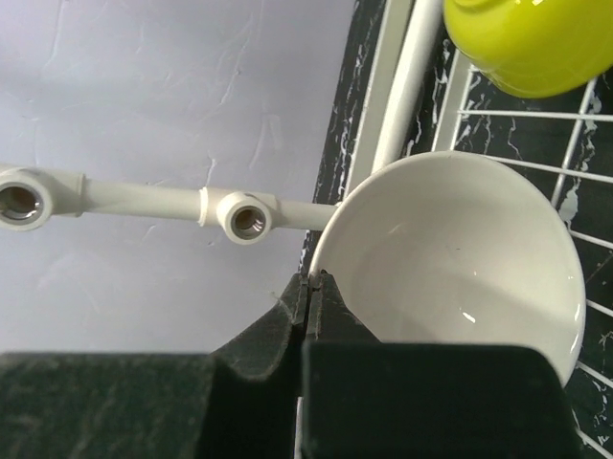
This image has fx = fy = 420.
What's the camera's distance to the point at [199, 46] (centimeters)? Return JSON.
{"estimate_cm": 52.0}
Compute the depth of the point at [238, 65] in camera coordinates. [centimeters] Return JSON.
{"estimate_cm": 54.0}
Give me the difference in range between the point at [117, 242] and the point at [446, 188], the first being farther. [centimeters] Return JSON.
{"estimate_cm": 40.4}
